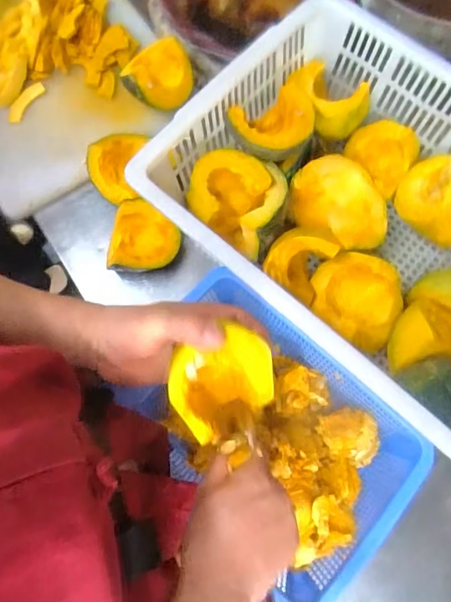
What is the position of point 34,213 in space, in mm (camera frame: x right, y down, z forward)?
(-269, -126, 675)

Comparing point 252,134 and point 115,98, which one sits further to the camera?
point 115,98

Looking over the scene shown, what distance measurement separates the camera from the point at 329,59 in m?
0.658

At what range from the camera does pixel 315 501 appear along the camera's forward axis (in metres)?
0.515

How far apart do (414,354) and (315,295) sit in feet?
0.437

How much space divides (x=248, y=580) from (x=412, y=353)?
29.3 cm

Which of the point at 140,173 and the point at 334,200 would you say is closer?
the point at 140,173

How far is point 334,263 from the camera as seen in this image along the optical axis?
595 millimetres

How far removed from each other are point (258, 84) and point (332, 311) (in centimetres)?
30.2

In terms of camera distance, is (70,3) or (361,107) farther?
(70,3)

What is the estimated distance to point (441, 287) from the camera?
0.575 metres

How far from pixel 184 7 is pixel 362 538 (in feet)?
2.367

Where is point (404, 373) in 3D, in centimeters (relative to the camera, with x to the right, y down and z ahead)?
(18.8, 7.4, 51.9)

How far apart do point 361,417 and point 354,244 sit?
0.672 ft

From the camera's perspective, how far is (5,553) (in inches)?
9.32

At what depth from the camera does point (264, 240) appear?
1.817ft

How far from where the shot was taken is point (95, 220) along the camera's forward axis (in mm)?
663

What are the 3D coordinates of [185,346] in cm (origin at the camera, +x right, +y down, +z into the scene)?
(-3.1, 3.4, 38.2)

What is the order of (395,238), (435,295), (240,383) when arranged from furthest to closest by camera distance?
(395,238), (435,295), (240,383)

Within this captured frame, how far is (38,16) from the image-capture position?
0.708m

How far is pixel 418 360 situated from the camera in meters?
0.531

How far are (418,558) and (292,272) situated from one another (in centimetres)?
35.8

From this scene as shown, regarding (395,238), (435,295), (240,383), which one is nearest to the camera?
(240,383)
